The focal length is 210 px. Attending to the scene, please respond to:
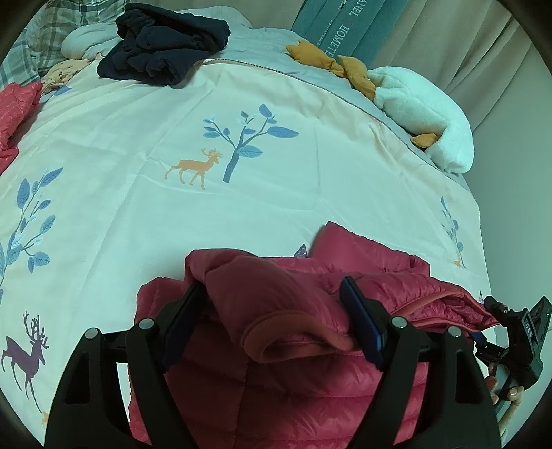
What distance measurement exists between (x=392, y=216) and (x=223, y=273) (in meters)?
0.357

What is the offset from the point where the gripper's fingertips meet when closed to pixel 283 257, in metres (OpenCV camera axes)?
(0.010, -0.004, 0.075)

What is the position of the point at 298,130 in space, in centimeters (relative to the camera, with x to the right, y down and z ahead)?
(5.0, -18.8, 38.8)

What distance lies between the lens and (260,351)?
7.1 centimetres

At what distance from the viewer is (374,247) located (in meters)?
0.254

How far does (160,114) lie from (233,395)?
0.381 metres

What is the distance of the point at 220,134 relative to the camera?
303 mm

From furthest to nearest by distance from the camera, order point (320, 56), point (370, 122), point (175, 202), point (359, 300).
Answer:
point (320, 56) > point (370, 122) > point (175, 202) > point (359, 300)

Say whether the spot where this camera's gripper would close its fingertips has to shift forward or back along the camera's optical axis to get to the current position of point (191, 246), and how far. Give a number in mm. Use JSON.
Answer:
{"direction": "forward", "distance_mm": 71}

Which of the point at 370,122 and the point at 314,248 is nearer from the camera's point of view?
the point at 314,248

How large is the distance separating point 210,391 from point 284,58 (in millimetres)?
749

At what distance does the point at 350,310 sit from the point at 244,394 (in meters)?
0.080

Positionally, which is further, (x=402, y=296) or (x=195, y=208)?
(x=195, y=208)

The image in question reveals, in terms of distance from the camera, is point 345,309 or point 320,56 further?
point 320,56

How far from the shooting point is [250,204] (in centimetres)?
25.4

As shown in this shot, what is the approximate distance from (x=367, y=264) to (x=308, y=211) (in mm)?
103

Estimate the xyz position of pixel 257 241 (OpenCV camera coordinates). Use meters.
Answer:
(-0.018, 0.018, 0.232)

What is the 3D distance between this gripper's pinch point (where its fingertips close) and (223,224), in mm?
117

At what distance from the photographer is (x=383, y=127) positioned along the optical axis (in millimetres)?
424

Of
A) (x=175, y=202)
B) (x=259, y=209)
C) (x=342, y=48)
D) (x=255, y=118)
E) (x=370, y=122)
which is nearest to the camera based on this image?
(x=175, y=202)

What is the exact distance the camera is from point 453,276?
34.2 centimetres

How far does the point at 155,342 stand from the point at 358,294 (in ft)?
0.295

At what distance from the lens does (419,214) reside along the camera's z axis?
15.84 inches

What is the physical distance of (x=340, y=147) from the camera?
410mm

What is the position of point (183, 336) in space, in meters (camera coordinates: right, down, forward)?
(-0.038, 0.046, 0.075)

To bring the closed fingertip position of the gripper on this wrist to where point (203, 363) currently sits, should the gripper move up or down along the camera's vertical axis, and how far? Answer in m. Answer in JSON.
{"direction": "down", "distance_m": 0.043}

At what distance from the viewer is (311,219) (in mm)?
276
